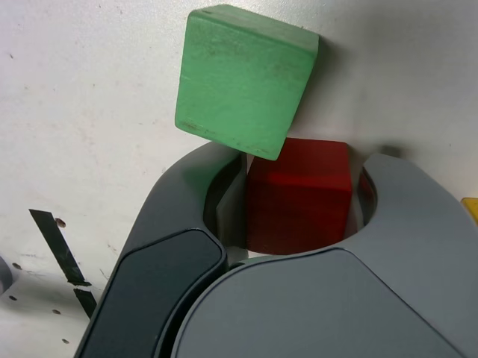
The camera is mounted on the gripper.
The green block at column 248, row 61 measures 3.8 cm across.
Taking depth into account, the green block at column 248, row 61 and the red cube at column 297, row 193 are 5.0 cm apart.
